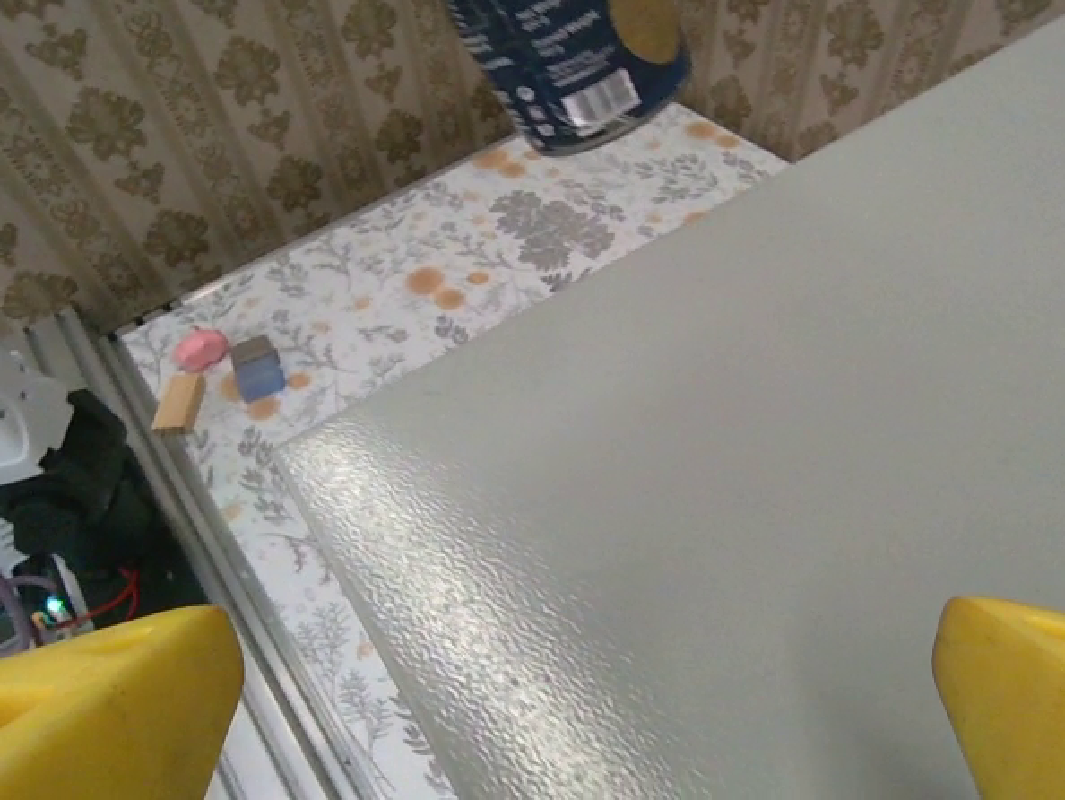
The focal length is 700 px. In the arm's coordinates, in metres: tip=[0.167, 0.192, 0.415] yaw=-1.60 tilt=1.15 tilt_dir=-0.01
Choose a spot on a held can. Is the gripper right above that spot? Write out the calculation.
Held can: pixel (565, 31)
Going straight down, the gripper lands at: (598, 736)
Error right in the picture ≈ -0.004 m
Error up in the picture ≈ 0.189 m
Picture right, in the arm's axes = (cos(yaw), sin(yaw)) = (cos(-1.60), sin(-1.60)) = (-0.029, -1.000)
Picture up, in the arm's axes = (-sin(yaw), cos(yaw)) = (1.000, -0.029)
Move = error right × picture right + error up × picture up = -0.004 × (-0.029, -1.000) + 0.189 × (1.000, -0.029) = (0.189, -0.001) m
Target = tip + move = (0.167, 0.192) + (0.189, -0.001) = (0.356, 0.191) m
Distance to move = √(0.189² + (-0.001)²) = 0.189 m
Lined up (within 0.02 m)? 0.189 ≥ 0.02, so no
